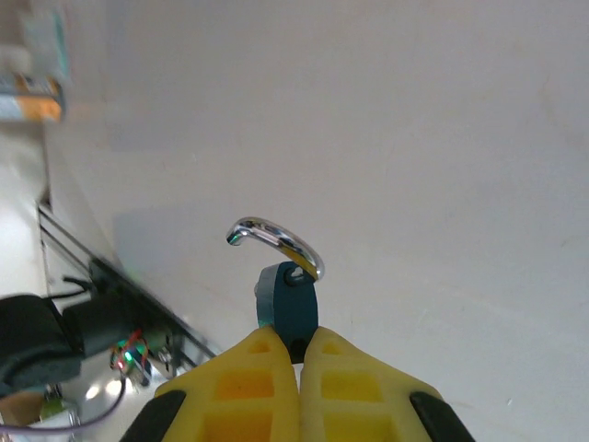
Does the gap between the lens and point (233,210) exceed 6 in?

yes

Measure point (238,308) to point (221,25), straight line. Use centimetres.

My estimate is 21.2 cm.

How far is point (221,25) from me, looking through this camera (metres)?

Approximately 0.249 m.

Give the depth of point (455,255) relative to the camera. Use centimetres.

Roughly 17.5 cm from the viewpoint.

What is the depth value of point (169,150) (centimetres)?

31.9 cm, roughly.

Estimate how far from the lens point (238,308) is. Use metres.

The camera is 0.295 m from point (238,308).

